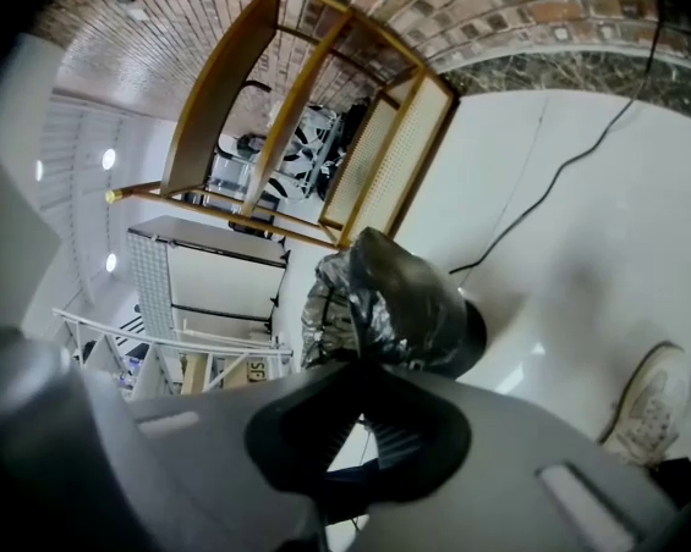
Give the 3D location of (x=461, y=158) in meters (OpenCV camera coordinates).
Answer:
(0.324, -0.339, 0.412)

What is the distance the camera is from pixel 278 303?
2.21 m

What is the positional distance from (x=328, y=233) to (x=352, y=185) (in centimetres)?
27.5

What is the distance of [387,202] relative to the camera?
52.6cm

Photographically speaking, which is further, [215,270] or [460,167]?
[215,270]

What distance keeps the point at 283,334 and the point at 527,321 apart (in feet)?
5.45

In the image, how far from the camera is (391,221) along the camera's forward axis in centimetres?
56.3

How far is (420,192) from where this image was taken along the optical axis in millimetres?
539

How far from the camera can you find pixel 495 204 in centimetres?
32.1

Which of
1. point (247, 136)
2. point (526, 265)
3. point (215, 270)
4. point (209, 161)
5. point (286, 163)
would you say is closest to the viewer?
point (526, 265)

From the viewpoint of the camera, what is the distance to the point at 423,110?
1.332ft

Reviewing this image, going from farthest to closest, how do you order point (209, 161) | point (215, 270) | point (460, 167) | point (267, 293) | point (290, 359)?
point (267, 293)
point (215, 270)
point (290, 359)
point (209, 161)
point (460, 167)

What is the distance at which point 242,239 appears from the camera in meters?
2.23

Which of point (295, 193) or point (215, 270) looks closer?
point (295, 193)

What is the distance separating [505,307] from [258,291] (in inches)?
92.22

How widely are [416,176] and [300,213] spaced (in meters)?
1.86

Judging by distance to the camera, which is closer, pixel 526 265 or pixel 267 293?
pixel 526 265

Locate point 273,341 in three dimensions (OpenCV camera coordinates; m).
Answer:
(-0.646, 0.578, 1.554)

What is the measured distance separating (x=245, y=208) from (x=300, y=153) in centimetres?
98.8

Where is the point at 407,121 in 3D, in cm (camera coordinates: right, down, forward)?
(16.9, -44.4, 41.6)

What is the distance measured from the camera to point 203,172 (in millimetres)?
511

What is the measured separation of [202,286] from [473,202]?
8.247 ft

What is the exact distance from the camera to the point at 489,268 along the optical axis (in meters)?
0.32
